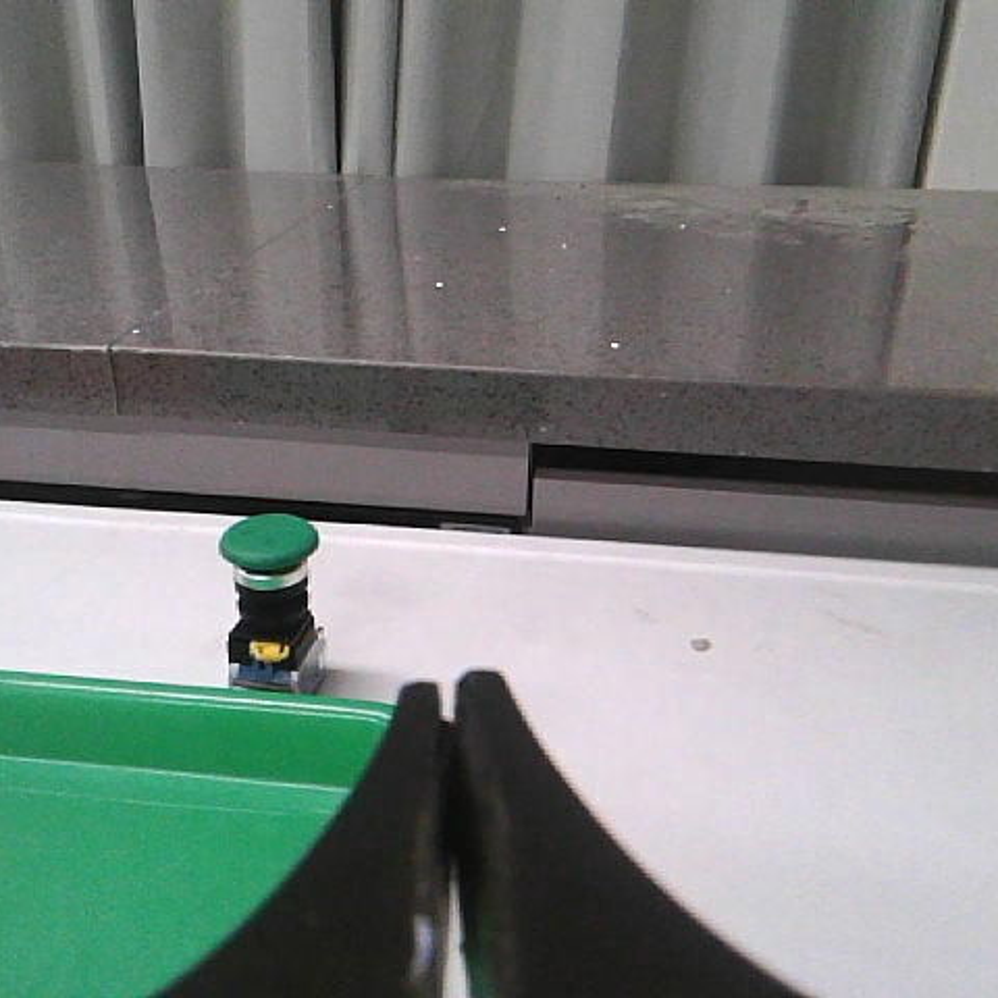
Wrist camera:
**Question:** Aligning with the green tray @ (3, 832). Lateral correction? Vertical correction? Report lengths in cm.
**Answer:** 15.6 cm left, then 17.0 cm down

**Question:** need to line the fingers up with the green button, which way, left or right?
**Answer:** left

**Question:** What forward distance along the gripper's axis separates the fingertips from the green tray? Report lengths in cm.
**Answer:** 19.1 cm

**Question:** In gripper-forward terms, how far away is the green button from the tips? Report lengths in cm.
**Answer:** 26.2 cm

